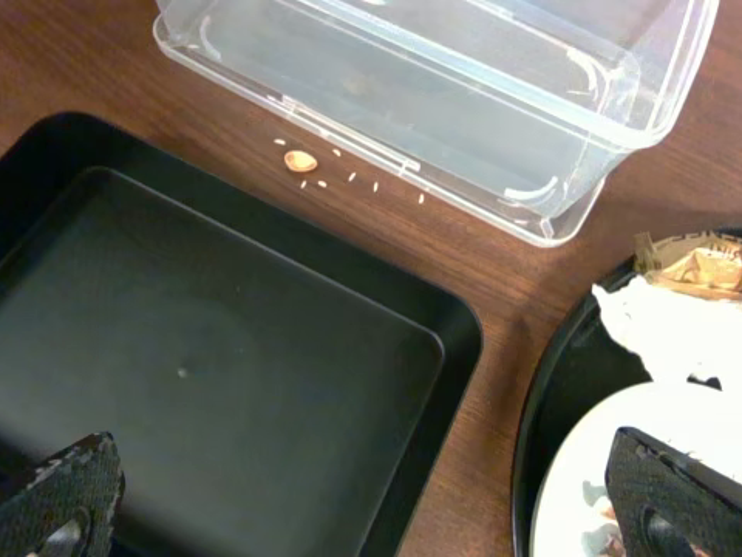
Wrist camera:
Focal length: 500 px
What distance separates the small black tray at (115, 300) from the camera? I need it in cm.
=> 28.1 cm.
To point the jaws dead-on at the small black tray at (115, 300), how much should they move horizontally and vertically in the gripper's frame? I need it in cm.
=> 14.2 cm to the left / 6.2 cm down.
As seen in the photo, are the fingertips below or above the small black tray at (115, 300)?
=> Below.
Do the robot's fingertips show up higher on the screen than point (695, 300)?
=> No.
